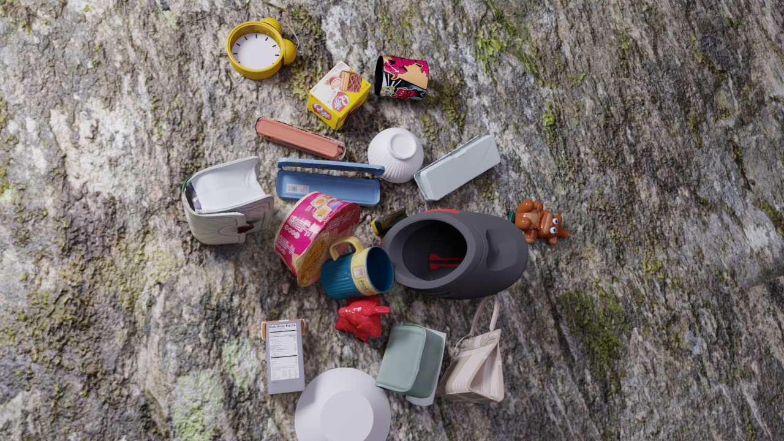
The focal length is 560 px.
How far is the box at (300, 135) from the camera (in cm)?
112.5
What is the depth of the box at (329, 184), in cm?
109.3
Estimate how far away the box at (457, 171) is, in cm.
117.5
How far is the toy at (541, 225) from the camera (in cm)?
118.4
